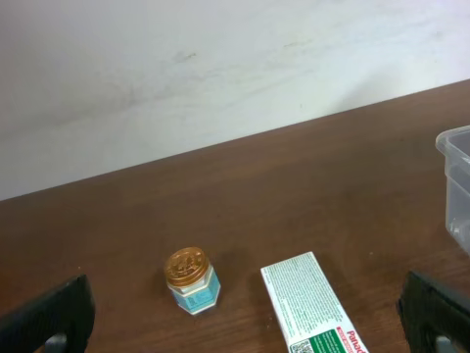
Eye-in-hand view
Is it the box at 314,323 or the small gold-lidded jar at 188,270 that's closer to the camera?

box

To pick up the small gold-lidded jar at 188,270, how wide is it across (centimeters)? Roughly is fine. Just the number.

4

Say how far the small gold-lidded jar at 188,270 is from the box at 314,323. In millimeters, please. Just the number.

115

